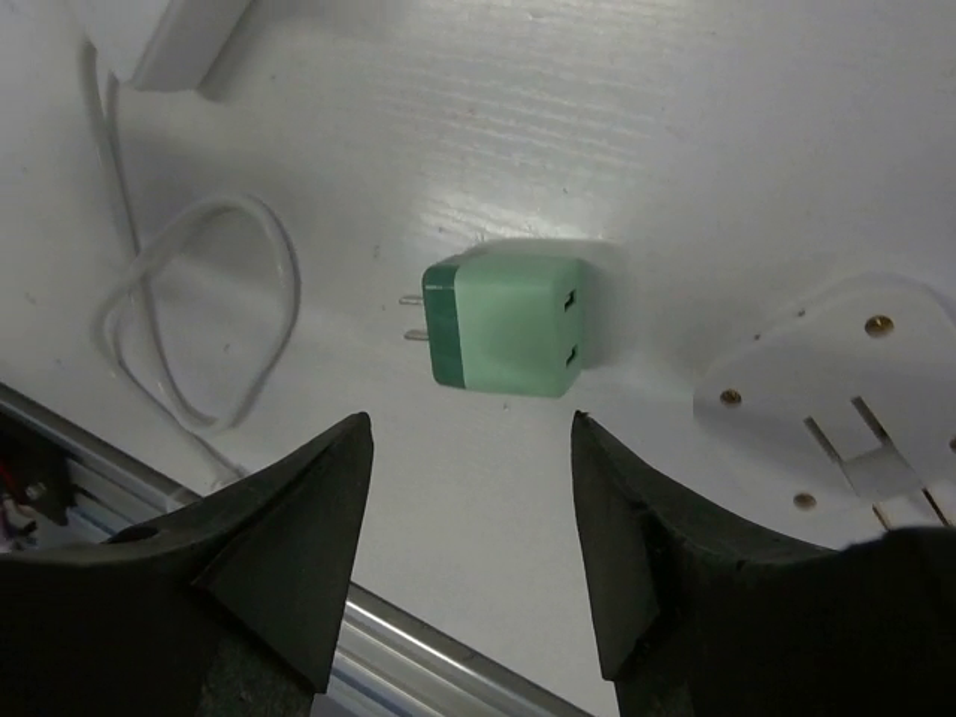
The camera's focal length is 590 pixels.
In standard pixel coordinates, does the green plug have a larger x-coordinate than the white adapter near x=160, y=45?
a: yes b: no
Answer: a: yes
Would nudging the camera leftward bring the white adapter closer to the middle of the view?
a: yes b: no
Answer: a: yes
